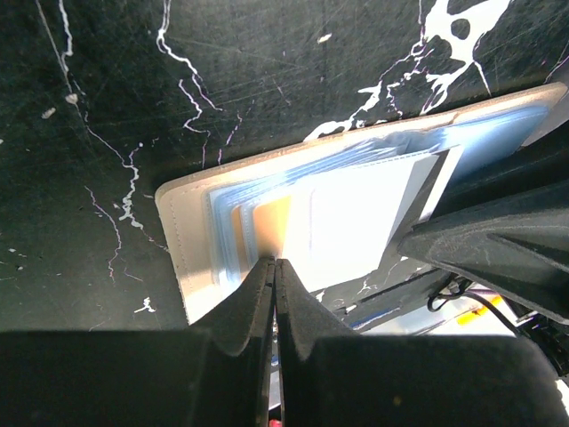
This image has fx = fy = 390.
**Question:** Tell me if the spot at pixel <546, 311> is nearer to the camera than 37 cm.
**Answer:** Yes.

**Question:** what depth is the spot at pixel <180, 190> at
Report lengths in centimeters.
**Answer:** Around 10.4 cm.

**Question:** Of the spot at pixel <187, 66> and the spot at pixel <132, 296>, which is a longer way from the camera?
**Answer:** The spot at pixel <132, 296>.

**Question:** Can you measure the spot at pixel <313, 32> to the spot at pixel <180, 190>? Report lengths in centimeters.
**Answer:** Around 5.2 cm.

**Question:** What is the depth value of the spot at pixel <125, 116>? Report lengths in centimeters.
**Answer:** Around 8.1 cm.

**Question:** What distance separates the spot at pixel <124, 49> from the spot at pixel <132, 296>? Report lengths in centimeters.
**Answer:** Around 10.3 cm.

